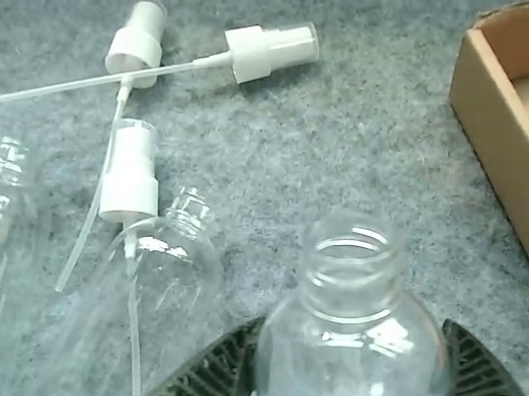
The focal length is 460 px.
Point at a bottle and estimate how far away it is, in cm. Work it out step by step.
Pixel: (10, 228)
Edge pixels: (11, 139), (11, 385)
Apparent size = 385 - 139 = 246 px
Actual size ≈ 10.0 cm
Distance from the camera = focal length * actual size / apparent size = 460 * 10.0 / 246 = 18.7 cm
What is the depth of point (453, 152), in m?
0.201
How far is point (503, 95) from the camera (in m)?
0.161
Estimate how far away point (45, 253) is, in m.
0.196
